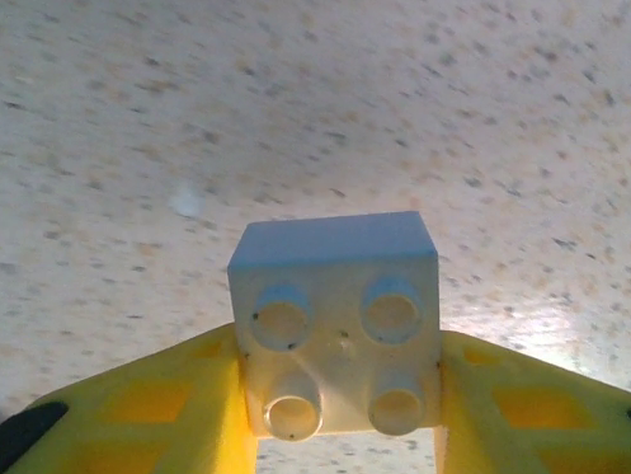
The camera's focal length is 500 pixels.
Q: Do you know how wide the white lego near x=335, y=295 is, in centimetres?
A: Around 3.2 cm, I'd say.
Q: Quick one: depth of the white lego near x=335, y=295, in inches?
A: Looks like 3.0 in.
